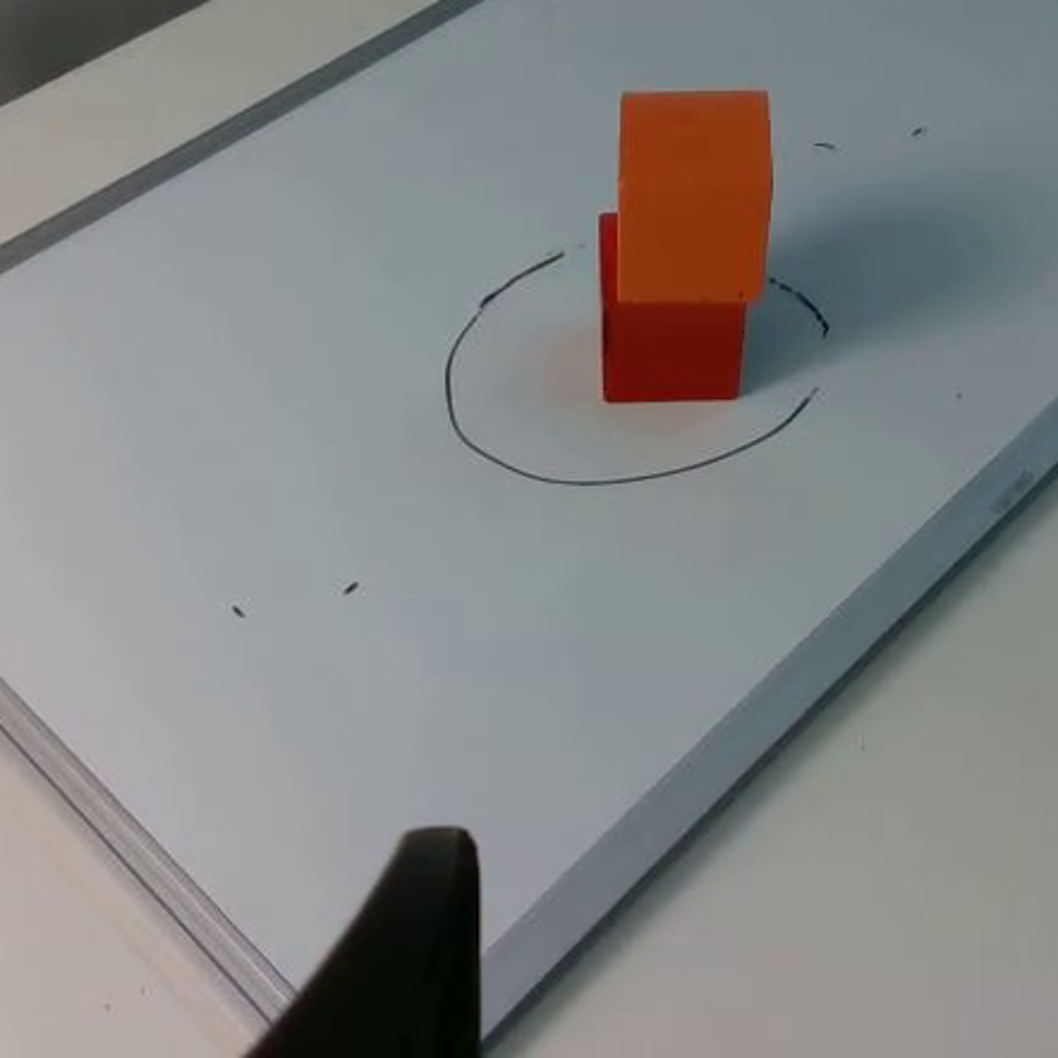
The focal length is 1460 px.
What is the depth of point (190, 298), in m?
0.592
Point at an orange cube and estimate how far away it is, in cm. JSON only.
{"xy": [697, 173], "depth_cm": 46.1}
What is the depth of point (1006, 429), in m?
0.518
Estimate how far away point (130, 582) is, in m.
0.494
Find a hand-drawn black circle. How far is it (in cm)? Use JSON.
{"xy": [453, 417], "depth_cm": 53.3}
